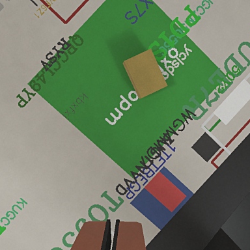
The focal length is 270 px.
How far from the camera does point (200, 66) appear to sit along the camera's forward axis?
0.291 metres

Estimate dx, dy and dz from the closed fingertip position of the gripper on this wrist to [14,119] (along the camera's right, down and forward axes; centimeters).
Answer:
(-11.0, -4.0, 19.4)

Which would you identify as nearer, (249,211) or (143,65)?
(143,65)

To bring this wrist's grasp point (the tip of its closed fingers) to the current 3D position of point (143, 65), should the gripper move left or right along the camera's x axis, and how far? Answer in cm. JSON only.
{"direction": "right", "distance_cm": 2.1}

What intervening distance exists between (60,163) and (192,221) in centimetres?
16.3

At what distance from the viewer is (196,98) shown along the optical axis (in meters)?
0.294

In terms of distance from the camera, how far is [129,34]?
0.283 metres

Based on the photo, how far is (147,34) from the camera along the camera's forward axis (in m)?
0.284

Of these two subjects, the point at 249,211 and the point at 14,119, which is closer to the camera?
the point at 14,119

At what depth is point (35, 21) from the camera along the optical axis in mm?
275

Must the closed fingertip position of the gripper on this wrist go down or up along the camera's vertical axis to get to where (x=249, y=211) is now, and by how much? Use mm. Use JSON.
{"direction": "down", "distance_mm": 384}

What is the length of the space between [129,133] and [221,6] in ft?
0.556

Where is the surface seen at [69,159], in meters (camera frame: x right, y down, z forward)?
(-0.059, 0.036, 0.288)

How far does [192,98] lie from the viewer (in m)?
0.293

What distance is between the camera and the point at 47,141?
28.5 centimetres

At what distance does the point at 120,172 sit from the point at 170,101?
9.4cm

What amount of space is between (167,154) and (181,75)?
0.087 meters

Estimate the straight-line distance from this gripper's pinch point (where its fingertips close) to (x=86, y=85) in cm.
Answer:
21.4

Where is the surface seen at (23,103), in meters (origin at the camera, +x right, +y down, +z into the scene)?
(-0.104, -0.022, 0.280)

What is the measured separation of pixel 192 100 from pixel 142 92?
0.203 ft

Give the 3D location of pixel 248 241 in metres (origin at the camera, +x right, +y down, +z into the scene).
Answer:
(0.598, 0.566, 1.294)

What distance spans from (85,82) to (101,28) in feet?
0.193

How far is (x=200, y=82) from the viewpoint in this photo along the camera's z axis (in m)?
0.293

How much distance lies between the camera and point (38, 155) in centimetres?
28.6
